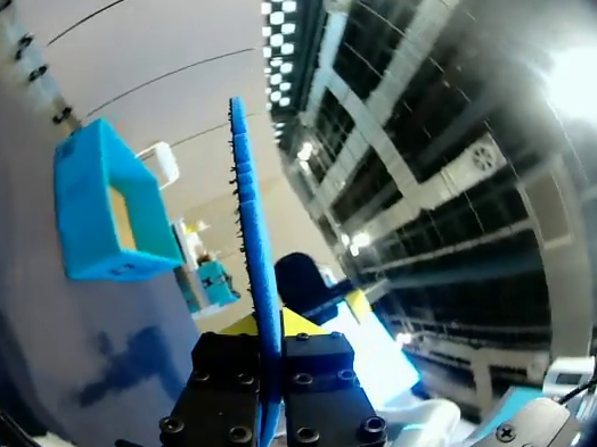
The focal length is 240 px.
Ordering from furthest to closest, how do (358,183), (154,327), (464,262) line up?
1. (358,183)
2. (464,262)
3. (154,327)

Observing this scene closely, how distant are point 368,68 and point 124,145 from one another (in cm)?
571.6

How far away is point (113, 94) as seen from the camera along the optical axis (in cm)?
129.7

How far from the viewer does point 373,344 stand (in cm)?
168.6

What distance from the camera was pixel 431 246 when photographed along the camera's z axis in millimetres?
5151

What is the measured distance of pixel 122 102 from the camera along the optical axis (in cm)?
141.1

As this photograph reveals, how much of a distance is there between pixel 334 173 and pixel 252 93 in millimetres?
5114

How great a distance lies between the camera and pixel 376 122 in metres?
5.01

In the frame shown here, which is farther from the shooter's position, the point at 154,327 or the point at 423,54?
the point at 423,54

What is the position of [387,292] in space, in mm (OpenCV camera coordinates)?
(2790, 2139, 6891)

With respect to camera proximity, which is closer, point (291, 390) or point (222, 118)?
point (291, 390)

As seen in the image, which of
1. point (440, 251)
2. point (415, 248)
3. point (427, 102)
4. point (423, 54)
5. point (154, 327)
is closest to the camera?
point (154, 327)

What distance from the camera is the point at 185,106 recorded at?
1.84 metres

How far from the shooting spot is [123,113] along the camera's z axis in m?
1.50

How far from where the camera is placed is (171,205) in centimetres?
245.9

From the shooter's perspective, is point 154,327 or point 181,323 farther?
point 181,323

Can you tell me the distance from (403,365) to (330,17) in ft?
22.41

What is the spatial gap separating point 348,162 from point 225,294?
5563 mm

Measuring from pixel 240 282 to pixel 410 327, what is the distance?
20.266 ft

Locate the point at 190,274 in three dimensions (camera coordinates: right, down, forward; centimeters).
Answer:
(-77.1, 37.7, 159.3)

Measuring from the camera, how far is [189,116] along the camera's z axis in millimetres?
1962

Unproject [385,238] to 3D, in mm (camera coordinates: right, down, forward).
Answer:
(2411, 414, 6351)

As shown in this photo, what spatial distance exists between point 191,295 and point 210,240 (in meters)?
0.91
